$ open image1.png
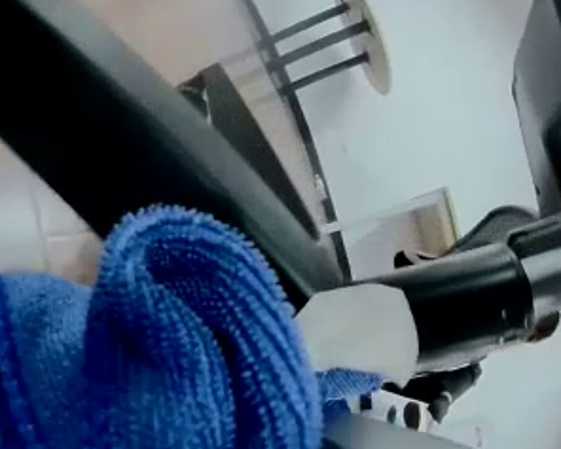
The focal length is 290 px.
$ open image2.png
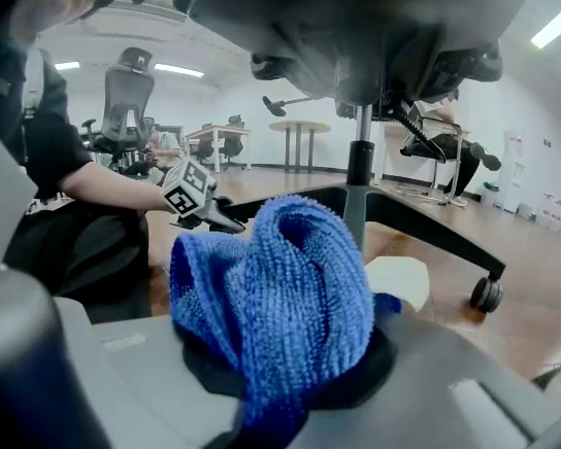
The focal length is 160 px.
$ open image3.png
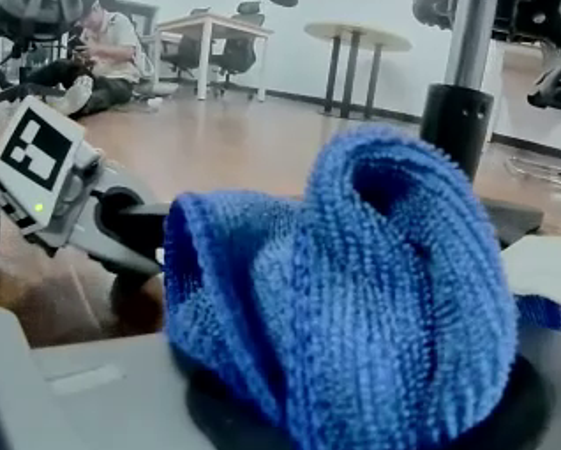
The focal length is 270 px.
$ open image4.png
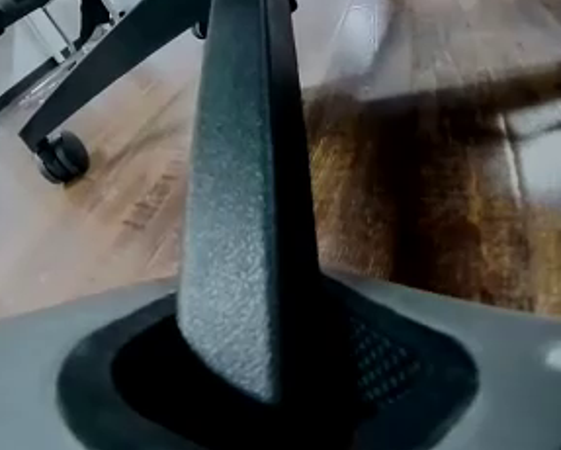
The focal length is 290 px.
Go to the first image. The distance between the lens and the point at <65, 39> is 5 centimeters.
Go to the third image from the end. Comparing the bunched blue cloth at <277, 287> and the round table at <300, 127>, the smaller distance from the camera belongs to the bunched blue cloth.
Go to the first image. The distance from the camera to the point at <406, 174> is 245 centimeters.
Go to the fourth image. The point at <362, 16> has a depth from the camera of 34 centimeters.
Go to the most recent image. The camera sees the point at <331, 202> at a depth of 19 centimeters.
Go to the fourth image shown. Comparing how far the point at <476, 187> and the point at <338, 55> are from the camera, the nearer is the point at <476, 187>.
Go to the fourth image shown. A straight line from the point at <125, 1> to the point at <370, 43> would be 269 centimeters long.
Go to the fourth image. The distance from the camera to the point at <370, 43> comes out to 29 centimeters.
